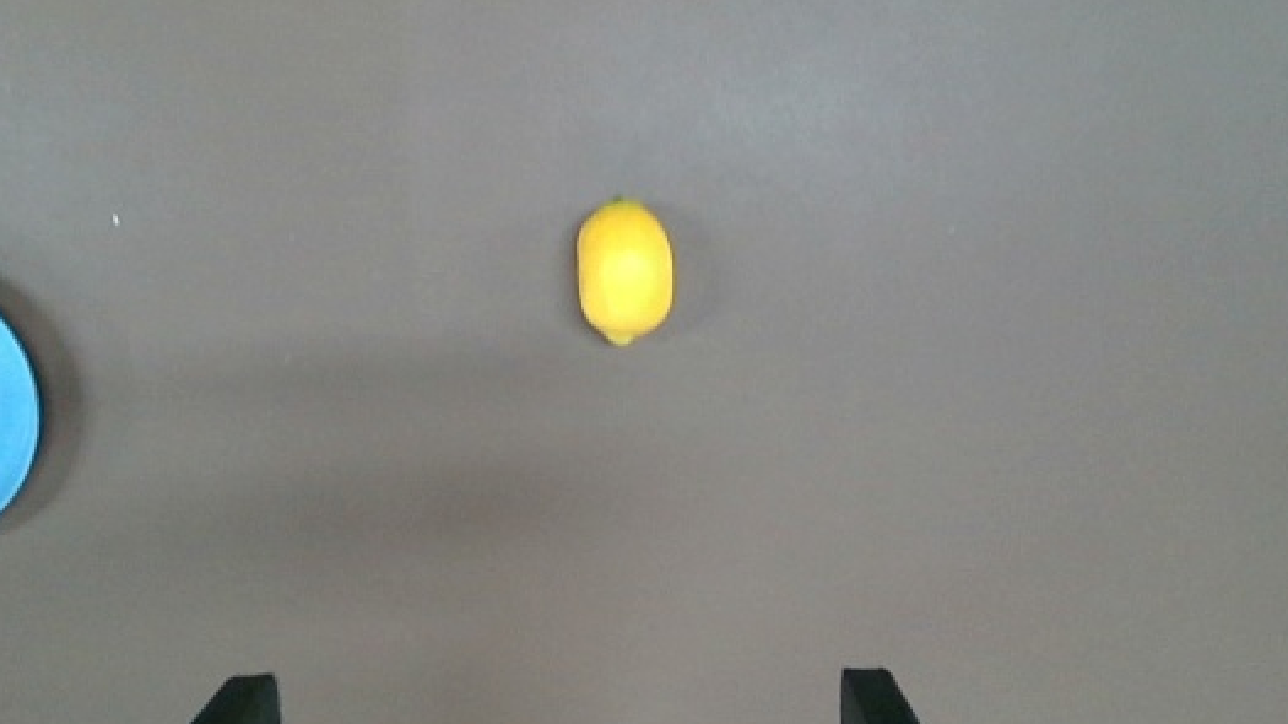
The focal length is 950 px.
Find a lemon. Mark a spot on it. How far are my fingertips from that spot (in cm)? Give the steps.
Where the fingertips would meet: at (561, 688), depth ≈ 16.4 cm
Lemon: at (621, 246), depth ≈ 58.3 cm
Ahead = object depth - fingertip depth = 58.3 - 16.4 = 41.9 cm
Right of the fingertips ≈ 0.9 cm
Down from the fingertips ≈ -11.8 cm
Distance = √(ahead² + right² + down²) = √(41.9² + 0.9² + (-11.8)²) = 43.5 cm
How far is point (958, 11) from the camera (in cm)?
61.4
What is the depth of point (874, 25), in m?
0.61
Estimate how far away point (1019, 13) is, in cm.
61.4
